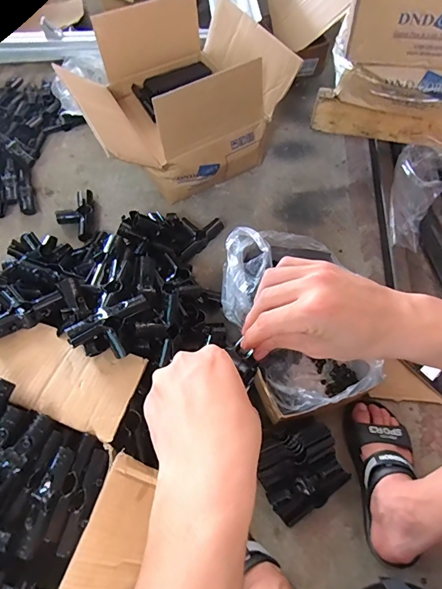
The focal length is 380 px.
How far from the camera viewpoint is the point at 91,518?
1.667ft

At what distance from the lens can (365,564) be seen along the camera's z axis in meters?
0.609

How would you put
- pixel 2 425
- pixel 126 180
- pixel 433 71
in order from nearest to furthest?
pixel 2 425, pixel 433 71, pixel 126 180

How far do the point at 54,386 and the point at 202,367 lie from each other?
0.402m

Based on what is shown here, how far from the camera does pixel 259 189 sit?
3.249ft

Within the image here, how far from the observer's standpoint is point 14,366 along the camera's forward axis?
1.962ft

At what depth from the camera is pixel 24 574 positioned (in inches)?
18.23

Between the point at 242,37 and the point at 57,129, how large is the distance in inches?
21.41

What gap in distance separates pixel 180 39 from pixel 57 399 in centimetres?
92.3

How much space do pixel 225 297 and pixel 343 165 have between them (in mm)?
548

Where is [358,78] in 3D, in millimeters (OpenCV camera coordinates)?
(304, -478, 846)

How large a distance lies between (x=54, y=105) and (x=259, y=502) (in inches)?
42.87

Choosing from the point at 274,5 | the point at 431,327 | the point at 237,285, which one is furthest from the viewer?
the point at 274,5

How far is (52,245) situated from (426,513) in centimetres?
80.2

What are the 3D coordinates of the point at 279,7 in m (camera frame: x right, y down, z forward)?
(0.190, -0.934, 1.246)

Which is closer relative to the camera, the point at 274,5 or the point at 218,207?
the point at 218,207

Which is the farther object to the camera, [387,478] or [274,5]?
[274,5]

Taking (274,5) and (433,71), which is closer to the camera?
(433,71)

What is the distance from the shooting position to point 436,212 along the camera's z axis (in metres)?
0.958

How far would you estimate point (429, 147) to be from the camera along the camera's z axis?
96.0 centimetres

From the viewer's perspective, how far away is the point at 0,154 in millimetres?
922

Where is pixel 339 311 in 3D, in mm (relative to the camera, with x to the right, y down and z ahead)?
(89, 13, 288)

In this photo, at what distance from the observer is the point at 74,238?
88.7 centimetres
